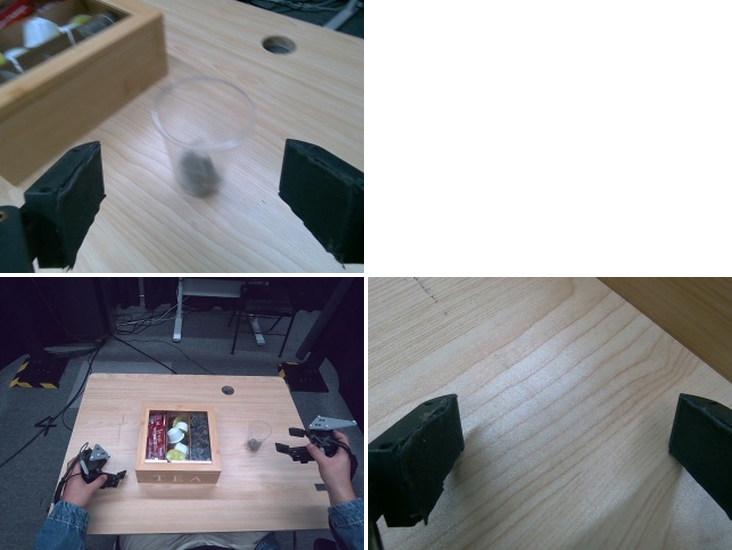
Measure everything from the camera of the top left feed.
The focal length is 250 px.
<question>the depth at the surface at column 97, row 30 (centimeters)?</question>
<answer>The camera is 28.8 centimeters from the surface at column 97, row 30.</answer>
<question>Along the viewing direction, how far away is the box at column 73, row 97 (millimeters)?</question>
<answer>It's about 241 millimeters away.</answer>
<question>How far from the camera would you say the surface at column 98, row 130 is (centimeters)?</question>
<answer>It's 28.5 centimeters away.</answer>
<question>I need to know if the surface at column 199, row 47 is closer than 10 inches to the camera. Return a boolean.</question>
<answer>False</answer>
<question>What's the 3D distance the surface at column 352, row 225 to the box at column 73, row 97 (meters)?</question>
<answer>About 0.240 meters.</answer>
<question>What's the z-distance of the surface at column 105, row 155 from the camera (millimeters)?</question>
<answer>264 millimeters.</answer>
